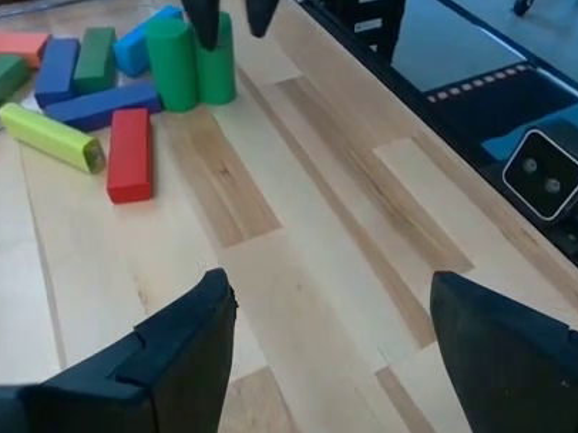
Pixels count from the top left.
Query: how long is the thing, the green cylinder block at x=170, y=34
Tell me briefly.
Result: Looks like 6.3 cm.
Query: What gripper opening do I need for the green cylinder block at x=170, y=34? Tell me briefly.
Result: 3.0 cm or so.
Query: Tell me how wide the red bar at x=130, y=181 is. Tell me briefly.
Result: roughly 2.7 cm
